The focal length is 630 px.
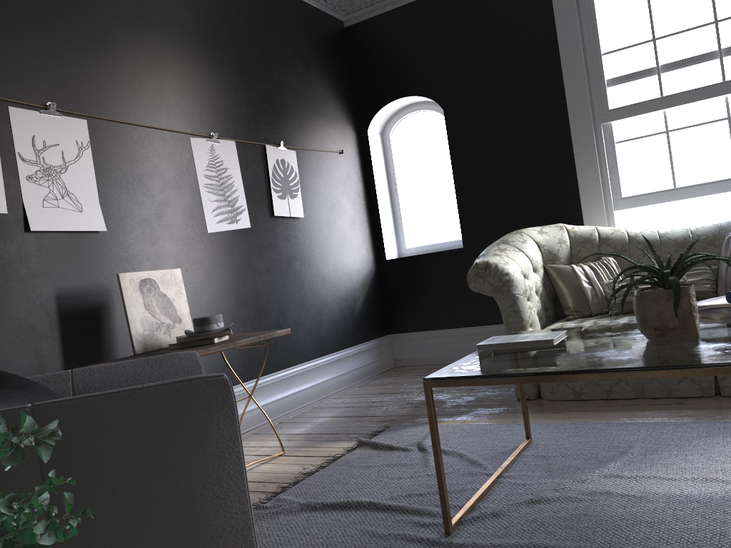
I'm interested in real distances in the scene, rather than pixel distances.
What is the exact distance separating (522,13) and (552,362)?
4.34 meters

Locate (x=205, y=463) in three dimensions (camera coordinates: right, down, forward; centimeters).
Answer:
(-31, 35, 124)

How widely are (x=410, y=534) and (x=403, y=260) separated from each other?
4.19m

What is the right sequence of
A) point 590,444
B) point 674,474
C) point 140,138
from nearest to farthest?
point 674,474 → point 590,444 → point 140,138

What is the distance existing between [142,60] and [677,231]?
386 cm

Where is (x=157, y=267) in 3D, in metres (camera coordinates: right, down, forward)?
(-1.29, -0.12, 3.94)

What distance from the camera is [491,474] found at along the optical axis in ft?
9.04

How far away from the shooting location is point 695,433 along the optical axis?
2.93 meters

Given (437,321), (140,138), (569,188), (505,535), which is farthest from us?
(437,321)

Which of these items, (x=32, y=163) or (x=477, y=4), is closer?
(x=32, y=163)

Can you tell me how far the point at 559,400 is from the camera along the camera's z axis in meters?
3.98

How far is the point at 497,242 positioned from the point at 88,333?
9.10 ft

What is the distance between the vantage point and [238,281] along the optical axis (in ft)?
15.0

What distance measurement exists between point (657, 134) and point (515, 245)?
1.65 m

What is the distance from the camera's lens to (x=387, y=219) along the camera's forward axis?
6514 mm

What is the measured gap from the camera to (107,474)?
119 centimetres

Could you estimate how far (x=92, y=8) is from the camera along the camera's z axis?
12.3 feet

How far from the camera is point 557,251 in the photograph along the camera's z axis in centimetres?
466

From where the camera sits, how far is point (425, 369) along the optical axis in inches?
235

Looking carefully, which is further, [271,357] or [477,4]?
[477,4]

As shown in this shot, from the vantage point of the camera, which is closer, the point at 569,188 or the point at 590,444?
the point at 590,444

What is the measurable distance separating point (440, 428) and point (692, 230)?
241cm

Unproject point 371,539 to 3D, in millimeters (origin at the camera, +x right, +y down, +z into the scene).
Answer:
(22, 913, 2281)
